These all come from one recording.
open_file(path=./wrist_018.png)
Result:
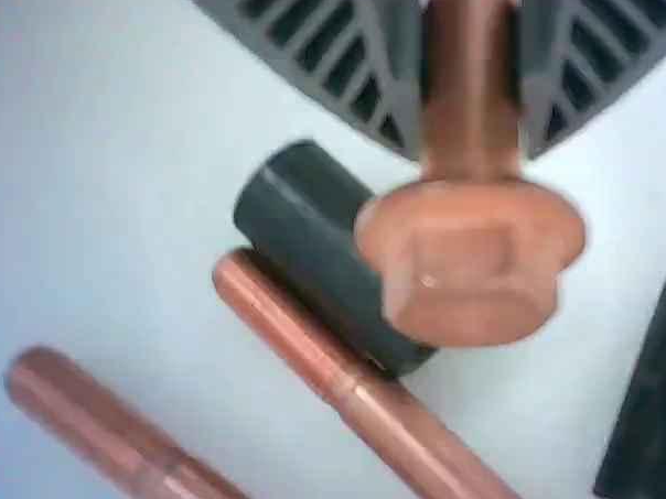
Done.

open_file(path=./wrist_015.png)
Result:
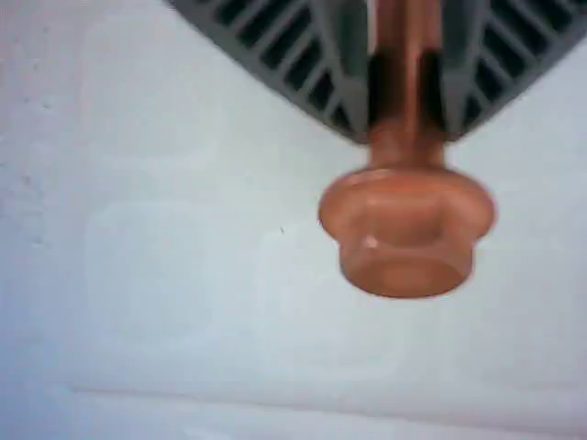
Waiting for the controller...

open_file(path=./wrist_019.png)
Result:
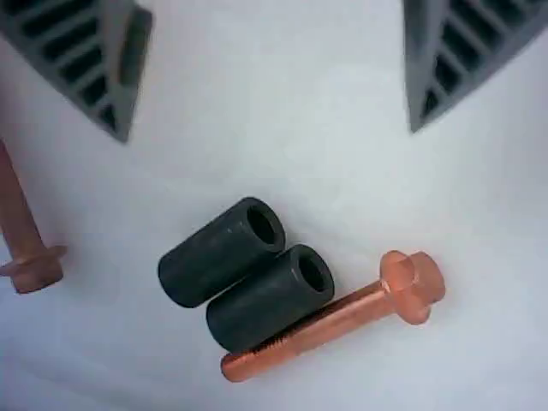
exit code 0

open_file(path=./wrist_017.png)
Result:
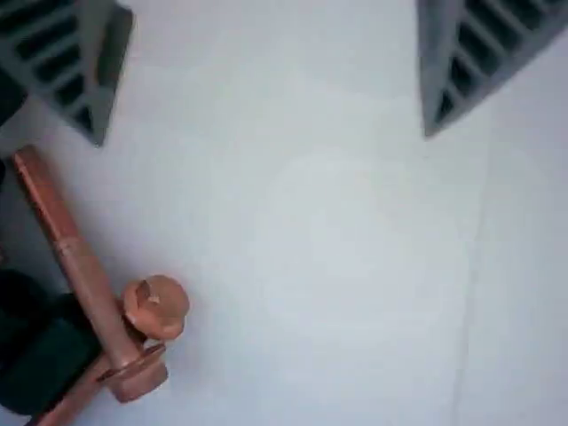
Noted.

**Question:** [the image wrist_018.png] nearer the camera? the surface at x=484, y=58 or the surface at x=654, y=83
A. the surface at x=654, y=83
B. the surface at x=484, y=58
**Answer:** B. the surface at x=484, y=58

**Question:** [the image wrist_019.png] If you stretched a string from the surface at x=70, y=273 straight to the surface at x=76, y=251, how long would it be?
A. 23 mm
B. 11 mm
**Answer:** B. 11 mm

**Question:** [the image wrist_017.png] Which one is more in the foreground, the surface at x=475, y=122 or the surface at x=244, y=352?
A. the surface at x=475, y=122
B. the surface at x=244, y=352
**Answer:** B. the surface at x=244, y=352

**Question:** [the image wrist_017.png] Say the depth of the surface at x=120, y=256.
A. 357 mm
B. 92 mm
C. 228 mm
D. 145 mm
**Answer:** C. 228 mm

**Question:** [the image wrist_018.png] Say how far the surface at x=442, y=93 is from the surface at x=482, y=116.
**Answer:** 7 mm.

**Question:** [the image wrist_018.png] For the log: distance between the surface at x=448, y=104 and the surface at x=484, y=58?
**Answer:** 9 mm.

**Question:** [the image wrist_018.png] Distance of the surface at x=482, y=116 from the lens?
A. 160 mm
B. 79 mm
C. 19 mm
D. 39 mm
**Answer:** B. 79 mm

